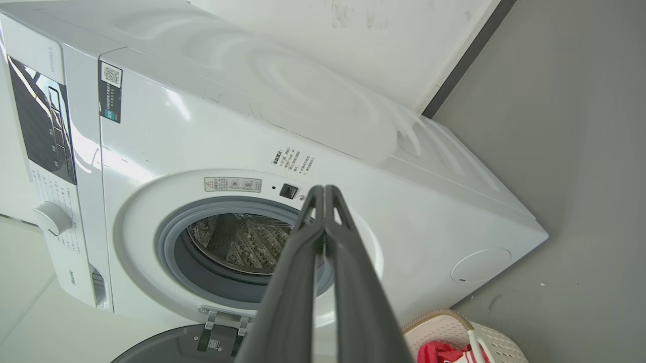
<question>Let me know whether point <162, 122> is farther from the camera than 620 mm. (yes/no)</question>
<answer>no</answer>
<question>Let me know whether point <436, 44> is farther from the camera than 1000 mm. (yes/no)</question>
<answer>no</answer>
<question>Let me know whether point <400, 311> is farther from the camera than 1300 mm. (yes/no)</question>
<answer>no</answer>
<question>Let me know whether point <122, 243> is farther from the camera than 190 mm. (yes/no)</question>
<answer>yes</answer>
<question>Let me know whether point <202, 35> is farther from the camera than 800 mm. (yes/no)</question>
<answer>no</answer>
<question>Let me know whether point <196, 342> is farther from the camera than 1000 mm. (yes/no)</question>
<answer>no</answer>
